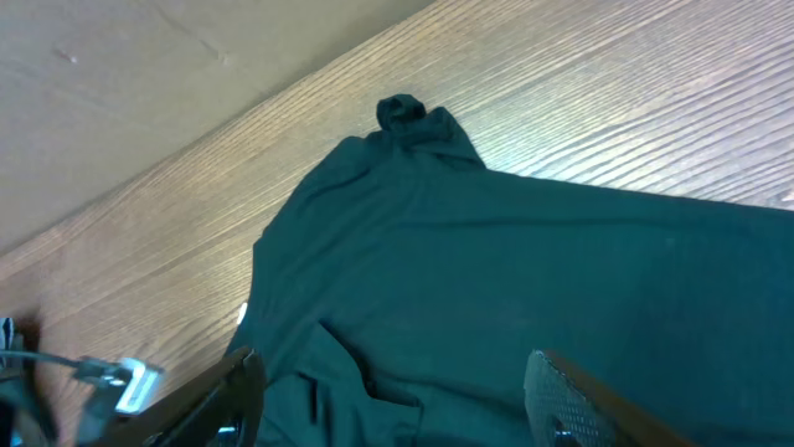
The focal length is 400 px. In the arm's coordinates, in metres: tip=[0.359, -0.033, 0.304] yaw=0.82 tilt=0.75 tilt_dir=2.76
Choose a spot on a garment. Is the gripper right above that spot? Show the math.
Garment: at (442, 266)
Spot straight below the gripper: (501, 339)
Error right in the picture ~ -0.056 m
Error up in the picture ~ 0.073 m
Picture right, in the arm's axes = (cos(yaw), sin(yaw)) = (cos(0.82), sin(0.82)) = (0.682, 0.731)
Picture up, in the arm's axes = (-sin(yaw), cos(yaw)) = (-0.731, 0.682)
Move = error right * picture right + error up * picture up = -0.056 * (0.682, 0.731) + 0.073 * (-0.731, 0.682) = (-0.092, 0.009) m
Target = tip + move = (0.359, -0.033) + (-0.092, 0.009) = (0.267, -0.024) m
Length of the move = sqrt((-0.092)**2 + 0.009**2) = 0.092 m
Lined up (within 0.02 m)? 0.092 >= 0.02, so no
